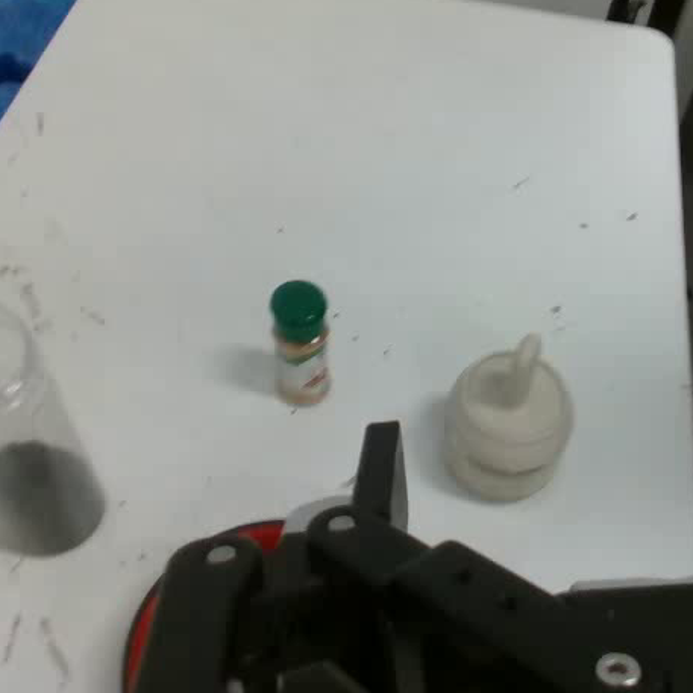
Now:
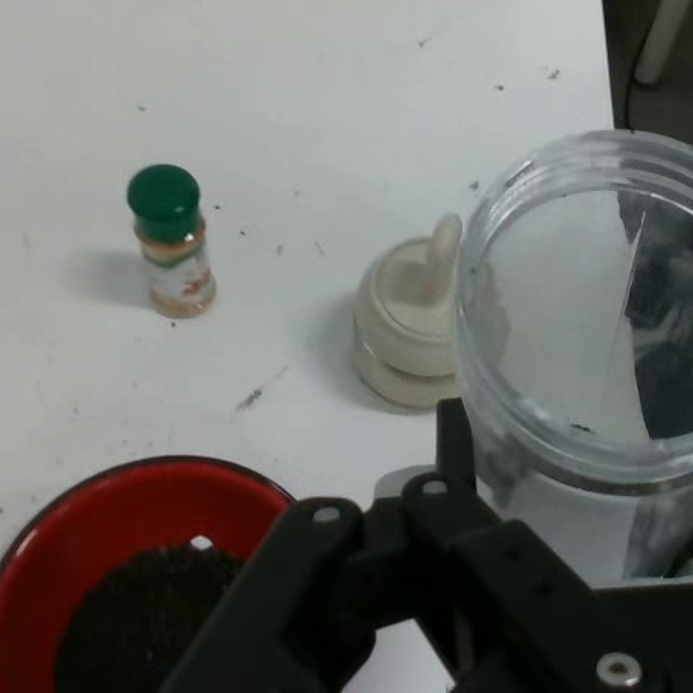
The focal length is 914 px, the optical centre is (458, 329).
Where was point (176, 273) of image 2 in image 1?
[301, 369]
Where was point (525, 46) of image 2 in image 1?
[608, 190]
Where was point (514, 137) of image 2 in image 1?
[594, 268]
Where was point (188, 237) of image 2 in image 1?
[315, 340]
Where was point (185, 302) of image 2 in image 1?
[305, 393]
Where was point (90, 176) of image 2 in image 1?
[235, 285]
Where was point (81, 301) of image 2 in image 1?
[220, 387]
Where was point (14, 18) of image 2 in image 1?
[183, 153]
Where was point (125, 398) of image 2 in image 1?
[249, 471]
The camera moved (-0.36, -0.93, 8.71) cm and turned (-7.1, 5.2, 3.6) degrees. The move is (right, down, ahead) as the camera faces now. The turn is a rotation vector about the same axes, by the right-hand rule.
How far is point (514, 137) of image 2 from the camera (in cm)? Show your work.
Match in image 1: (594, 268)
Lens distortion: small
With the camera's turn undone = (594, 268) rotated by (7.1, -5.2, -3.6) degrees = (504, 148)
Disparity in y = 148 - 137 = 11 px
Pixels from centre = 148 - 329 = -181 px
Depth = (focal length * move down - pixels from centre * move ahead) / disparity = (914 * (-0.93) - (-181) * 8.71) / 11 = (-850.02 - (-1576.51)) / 11 = 726.49 / 11 = 66.0 cm
